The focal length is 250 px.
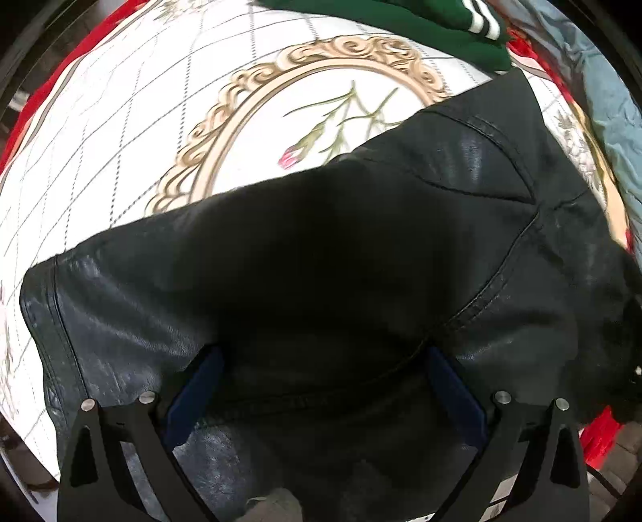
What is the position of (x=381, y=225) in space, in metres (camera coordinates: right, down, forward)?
(0.033, -0.022, 0.124)

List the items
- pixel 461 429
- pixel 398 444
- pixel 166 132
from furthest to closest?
pixel 166 132
pixel 398 444
pixel 461 429

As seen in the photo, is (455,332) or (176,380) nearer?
(176,380)

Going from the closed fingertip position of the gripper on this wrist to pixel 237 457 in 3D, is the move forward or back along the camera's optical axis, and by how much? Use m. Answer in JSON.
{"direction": "back", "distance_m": 0.029}

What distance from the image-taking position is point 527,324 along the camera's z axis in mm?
106

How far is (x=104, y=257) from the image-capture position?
4.98 inches

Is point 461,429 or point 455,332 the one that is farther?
point 455,332

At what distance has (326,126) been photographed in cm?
20.8

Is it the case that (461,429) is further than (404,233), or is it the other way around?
(404,233)

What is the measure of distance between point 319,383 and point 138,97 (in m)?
0.367

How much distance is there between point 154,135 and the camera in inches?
7.64

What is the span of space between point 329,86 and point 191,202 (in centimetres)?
18.5

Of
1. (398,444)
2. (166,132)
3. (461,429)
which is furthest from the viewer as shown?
(166,132)

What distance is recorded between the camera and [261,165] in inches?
7.89

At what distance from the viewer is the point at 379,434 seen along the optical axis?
0.341 ft

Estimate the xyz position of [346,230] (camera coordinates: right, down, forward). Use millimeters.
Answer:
(14, -19, 124)

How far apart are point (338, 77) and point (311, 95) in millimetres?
47

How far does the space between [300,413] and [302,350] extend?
34 millimetres

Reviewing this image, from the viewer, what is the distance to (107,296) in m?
0.121

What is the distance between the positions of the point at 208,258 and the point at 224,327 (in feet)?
0.119

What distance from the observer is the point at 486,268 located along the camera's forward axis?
11.7 centimetres

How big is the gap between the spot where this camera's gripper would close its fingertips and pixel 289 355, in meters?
0.021

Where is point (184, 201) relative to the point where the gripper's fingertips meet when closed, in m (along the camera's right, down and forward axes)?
(-0.119, -0.094, 0.061)

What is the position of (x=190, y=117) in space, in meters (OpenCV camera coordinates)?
(-0.134, -0.159, 0.200)

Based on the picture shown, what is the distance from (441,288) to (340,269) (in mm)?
56

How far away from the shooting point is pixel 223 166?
0.198m

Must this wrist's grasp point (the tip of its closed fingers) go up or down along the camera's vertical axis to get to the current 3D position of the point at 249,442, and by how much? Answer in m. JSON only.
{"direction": "down", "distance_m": 0.058}
